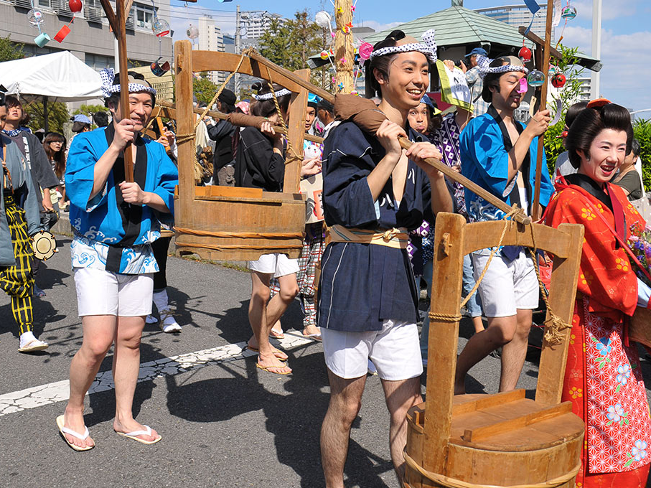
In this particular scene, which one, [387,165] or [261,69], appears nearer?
[387,165]

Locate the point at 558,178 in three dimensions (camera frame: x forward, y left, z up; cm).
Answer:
(314, -110, 31)

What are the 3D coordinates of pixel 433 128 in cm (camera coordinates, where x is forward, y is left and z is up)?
(528, -86, 92)

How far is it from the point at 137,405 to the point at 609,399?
2.82 m

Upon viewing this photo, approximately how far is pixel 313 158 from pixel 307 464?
245 cm

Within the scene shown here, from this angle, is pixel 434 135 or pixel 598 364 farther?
pixel 434 135

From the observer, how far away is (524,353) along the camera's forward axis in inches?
153

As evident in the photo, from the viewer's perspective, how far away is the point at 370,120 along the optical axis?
8.28 feet

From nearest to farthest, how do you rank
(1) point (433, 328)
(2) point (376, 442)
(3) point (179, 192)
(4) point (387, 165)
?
(1) point (433, 328) < (4) point (387, 165) < (3) point (179, 192) < (2) point (376, 442)

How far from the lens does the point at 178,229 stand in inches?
120

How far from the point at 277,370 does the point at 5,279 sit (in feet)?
8.69

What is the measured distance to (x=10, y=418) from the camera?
402cm

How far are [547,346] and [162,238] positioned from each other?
4.63 meters

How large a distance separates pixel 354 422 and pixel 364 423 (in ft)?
0.20

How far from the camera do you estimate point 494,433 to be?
212cm

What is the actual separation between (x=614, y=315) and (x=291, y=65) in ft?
63.2

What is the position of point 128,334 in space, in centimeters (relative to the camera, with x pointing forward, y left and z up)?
(364, 109, -50)

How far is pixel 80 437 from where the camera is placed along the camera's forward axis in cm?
361

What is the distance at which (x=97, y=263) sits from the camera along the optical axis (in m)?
3.51

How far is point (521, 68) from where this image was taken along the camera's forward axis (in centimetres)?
378

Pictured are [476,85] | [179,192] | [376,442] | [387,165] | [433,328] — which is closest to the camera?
[433,328]

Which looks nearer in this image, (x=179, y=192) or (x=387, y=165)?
(x=387, y=165)

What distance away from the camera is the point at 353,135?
2629mm
